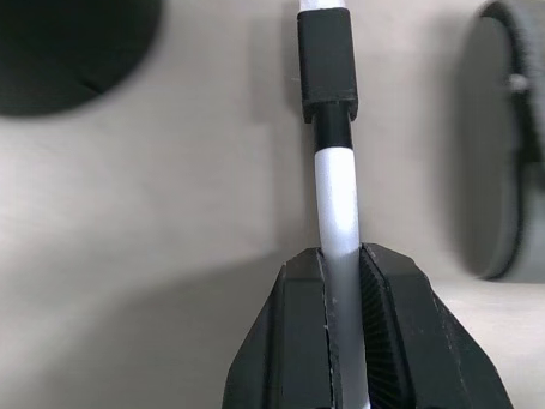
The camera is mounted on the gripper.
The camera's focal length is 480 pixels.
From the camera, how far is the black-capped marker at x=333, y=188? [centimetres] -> Its depth is about 9.7 cm.
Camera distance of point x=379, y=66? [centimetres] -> About 12.2 cm.
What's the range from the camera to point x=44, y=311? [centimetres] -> Looks like 10.4 cm.
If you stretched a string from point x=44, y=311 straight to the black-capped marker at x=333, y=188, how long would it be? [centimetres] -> Around 6.8 cm.
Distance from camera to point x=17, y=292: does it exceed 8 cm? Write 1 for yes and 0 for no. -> 1
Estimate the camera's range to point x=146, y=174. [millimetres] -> Its depth is about 113 mm.
